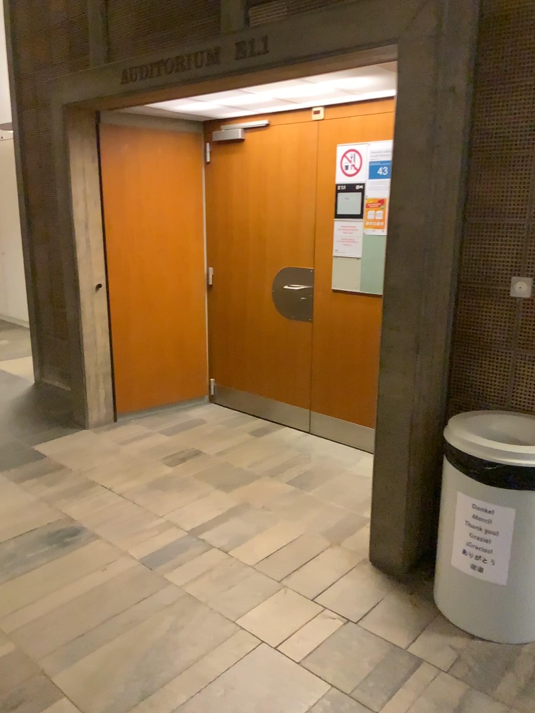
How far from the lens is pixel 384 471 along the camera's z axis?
2.42 meters

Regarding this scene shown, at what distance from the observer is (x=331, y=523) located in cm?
291

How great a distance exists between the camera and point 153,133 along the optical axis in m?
4.00

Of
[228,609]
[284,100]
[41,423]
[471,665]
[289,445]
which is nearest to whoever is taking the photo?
[471,665]

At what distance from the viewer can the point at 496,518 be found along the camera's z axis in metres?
2.02

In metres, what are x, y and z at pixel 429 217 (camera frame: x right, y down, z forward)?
(0.63, -0.51, 2.29)

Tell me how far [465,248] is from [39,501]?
2.42m

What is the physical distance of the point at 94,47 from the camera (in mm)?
3803

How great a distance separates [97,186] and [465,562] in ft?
10.1

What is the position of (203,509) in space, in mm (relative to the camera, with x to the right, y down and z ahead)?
(-322, 825, 3031)

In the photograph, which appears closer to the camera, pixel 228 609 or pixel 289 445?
pixel 228 609

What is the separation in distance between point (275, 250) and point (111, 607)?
249 cm

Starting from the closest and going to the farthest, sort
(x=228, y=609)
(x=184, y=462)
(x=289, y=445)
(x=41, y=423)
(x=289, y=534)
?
(x=228, y=609)
(x=289, y=534)
(x=184, y=462)
(x=289, y=445)
(x=41, y=423)

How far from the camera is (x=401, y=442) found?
2.38 m

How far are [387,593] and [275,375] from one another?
2047 millimetres

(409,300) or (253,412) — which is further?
(253,412)

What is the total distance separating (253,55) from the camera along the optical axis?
259 centimetres

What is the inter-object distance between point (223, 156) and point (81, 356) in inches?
67.9

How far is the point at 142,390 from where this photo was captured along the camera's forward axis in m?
4.38

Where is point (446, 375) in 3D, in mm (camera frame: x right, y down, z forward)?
(794, 121, 2617)

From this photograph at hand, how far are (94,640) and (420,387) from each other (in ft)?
5.08

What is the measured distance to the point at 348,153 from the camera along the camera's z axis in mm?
3471
